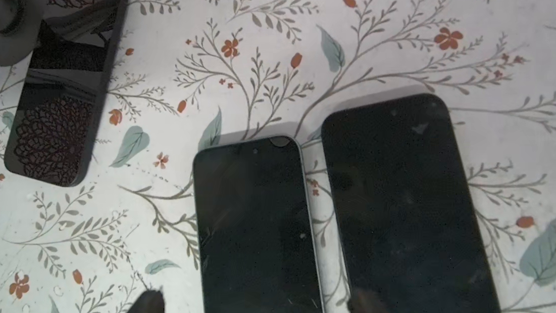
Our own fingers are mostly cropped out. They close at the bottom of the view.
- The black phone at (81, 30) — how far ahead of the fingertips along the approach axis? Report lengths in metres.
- Still 0.204 m.
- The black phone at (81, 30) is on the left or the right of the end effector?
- The answer is left.
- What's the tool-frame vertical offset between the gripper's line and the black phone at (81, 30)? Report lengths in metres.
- Nudge it 0.026 m up.
